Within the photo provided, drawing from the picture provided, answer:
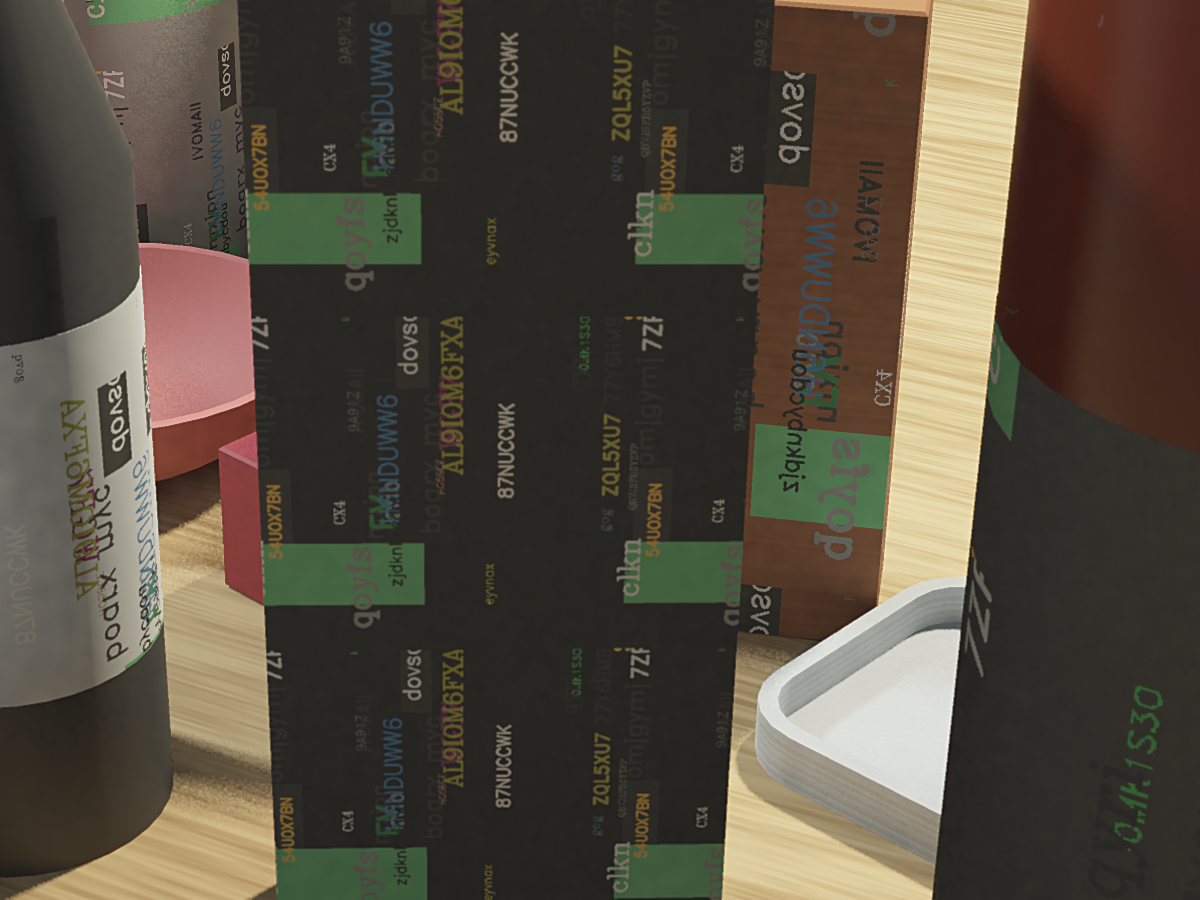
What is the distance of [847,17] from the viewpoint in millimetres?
517

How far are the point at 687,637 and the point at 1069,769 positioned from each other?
0.204 ft

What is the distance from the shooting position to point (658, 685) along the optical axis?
40.3 cm

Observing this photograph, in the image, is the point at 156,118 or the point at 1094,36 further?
the point at 156,118

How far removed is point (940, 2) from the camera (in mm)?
990

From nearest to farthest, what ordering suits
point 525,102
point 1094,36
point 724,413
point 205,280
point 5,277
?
point 1094,36, point 525,102, point 724,413, point 5,277, point 205,280

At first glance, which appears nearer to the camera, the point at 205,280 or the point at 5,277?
the point at 5,277

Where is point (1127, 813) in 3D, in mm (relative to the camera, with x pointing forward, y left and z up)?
(372, -76, -52)

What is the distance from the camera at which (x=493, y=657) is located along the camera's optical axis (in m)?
0.399

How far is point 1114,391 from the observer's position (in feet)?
1.142

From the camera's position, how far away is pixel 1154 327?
34.0 cm

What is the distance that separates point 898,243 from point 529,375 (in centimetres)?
18.0

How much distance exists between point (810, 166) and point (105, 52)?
23.3 centimetres

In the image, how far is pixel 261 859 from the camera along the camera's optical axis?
512mm

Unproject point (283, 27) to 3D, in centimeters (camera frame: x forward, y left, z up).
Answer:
(34.9, 4.3, 5.7)

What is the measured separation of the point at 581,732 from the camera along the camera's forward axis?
40.7 cm

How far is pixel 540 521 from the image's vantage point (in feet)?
1.273

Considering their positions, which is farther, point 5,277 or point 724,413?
point 5,277

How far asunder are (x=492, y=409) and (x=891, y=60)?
175 millimetres

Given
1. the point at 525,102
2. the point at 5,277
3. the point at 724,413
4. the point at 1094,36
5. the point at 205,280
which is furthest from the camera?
the point at 205,280

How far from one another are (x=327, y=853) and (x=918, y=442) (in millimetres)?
296

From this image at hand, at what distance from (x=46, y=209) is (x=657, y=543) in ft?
0.427

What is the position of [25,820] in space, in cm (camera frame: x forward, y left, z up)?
(49.9, 11.1, -7.2)
